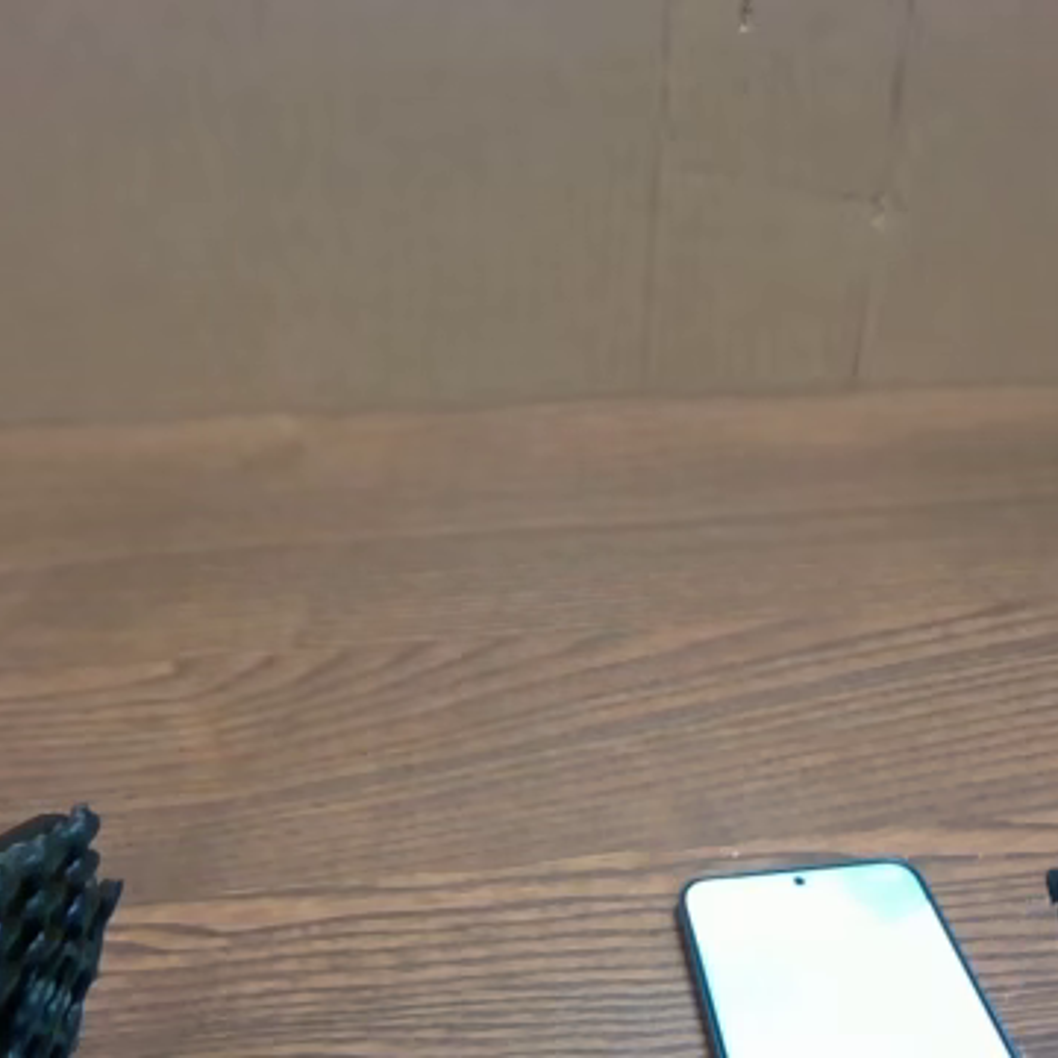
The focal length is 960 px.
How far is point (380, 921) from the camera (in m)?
0.284
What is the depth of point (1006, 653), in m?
0.397
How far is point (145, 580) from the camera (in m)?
0.440
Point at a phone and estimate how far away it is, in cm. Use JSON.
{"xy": [833, 974], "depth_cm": 26.8}
